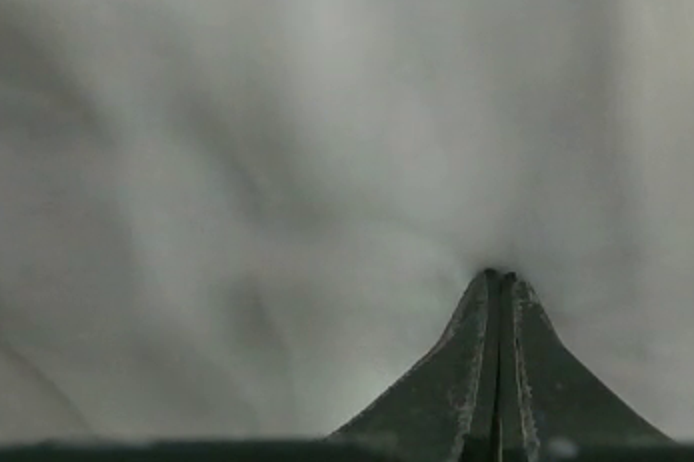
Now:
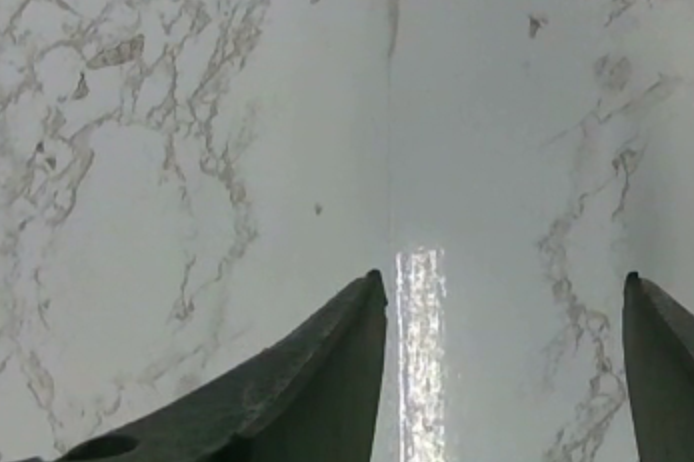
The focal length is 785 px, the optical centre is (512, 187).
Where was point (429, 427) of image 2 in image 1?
out of view
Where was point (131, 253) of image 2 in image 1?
out of view
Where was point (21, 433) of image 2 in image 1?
out of view
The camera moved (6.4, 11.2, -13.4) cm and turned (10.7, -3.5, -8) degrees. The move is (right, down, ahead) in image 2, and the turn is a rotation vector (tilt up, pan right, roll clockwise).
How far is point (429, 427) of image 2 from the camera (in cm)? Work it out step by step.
In image 1: out of view, so can't triangulate
Depth by eye ≈ 27.3 cm
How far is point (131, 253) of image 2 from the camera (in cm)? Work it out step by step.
In image 1: out of view, so can't triangulate
Depth by eye ≈ 30.0 cm
